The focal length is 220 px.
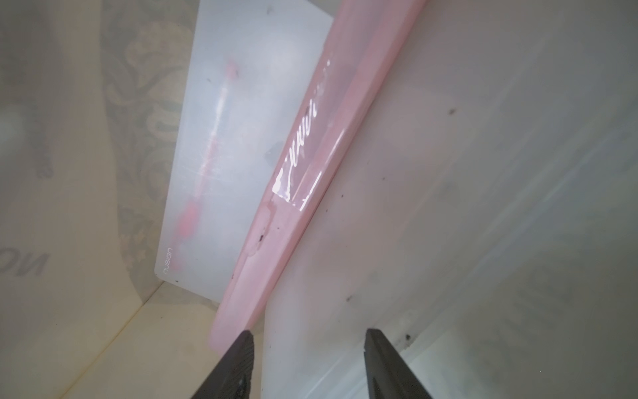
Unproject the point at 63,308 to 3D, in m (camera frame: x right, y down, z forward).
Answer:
(-0.164, 0.061, 0.148)

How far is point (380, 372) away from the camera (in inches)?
2.98

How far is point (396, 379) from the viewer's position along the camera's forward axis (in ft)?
0.22

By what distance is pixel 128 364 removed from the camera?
0.17 meters

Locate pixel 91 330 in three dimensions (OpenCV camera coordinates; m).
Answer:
(-0.161, 0.082, 0.164)

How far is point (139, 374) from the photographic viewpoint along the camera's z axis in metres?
0.16

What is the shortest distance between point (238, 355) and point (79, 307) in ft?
0.53

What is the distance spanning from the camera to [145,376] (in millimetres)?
160

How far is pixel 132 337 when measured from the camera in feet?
0.59

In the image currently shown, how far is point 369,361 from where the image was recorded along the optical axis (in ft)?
0.30

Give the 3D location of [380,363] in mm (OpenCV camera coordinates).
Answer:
(24, 49, 77)

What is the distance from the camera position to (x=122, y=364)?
164 millimetres

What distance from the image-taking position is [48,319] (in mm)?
141
